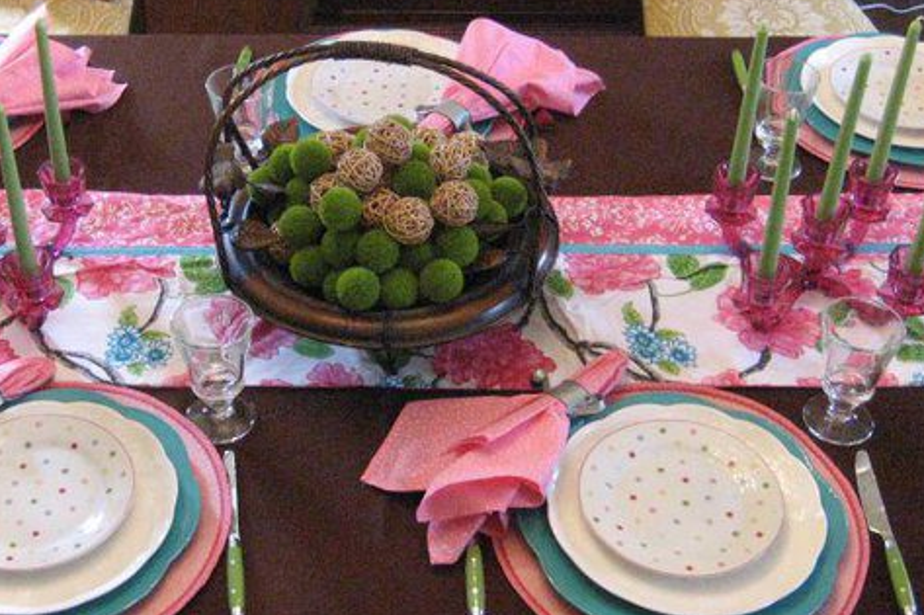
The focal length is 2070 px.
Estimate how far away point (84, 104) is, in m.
2.76
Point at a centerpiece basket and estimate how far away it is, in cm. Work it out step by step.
Position in the image: (379, 323)
Edge pixels: (208, 159), (544, 276)
Apparent size = √((544 - 208)² + (276 - 159)²) = 356 px
Physical size ≈ 39.1 cm
Distance from the camera = focal length × physical size / apparent size = 2070 × 39.1 / 356 = 227.4 cm
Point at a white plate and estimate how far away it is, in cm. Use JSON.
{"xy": [59, 576], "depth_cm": 207.5}
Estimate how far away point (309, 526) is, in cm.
214.8
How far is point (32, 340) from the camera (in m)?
2.38
